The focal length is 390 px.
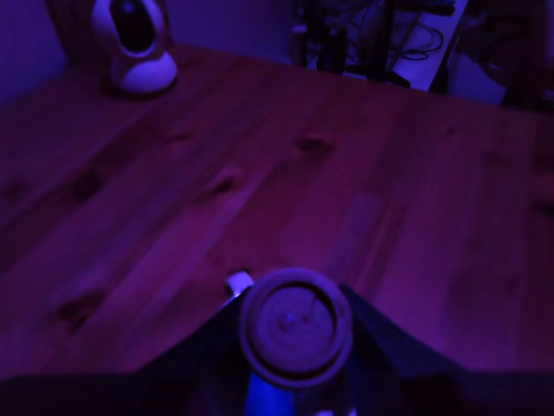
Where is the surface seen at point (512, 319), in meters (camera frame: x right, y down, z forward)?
(0.166, 0.077, 0.280)

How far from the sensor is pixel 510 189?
0.37 meters

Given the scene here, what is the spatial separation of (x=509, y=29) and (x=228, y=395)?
2670 mm

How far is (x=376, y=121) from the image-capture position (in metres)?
0.45

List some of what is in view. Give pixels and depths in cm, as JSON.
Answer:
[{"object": "capsule", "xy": [296, 326], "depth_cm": 10.1}]

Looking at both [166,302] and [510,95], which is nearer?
[166,302]

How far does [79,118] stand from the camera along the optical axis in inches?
18.55

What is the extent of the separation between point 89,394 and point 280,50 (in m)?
1.18

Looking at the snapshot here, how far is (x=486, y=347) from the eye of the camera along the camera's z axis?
10.51 inches

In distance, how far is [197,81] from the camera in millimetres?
521

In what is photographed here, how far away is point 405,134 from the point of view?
1.406ft

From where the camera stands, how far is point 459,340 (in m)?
0.27

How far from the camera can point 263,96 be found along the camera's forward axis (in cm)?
49.3

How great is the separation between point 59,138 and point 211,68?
0.715ft

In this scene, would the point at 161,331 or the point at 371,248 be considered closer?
the point at 161,331

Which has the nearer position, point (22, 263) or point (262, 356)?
point (262, 356)

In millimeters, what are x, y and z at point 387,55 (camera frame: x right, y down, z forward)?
(296, -429, 1077)

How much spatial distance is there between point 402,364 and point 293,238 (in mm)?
258
